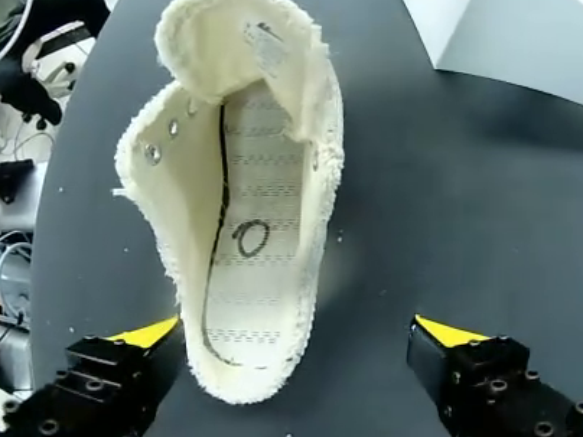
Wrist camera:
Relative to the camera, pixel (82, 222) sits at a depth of 21.1cm.
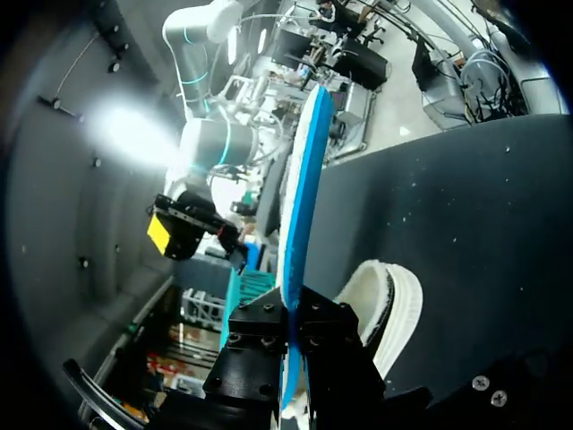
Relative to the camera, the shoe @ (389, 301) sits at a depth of 13.4cm.
